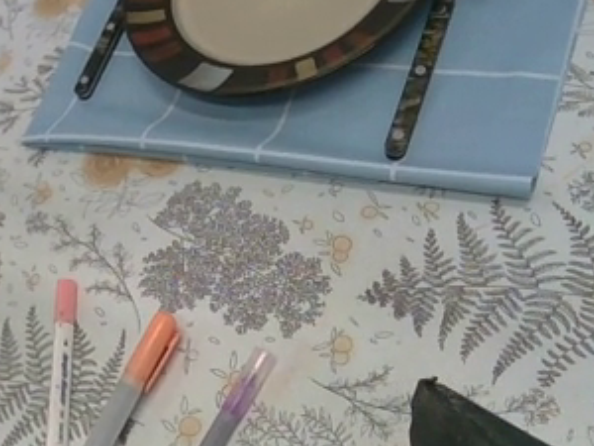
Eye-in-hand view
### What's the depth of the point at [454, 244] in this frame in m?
0.428

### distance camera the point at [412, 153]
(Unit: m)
0.454

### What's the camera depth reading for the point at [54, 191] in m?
0.526

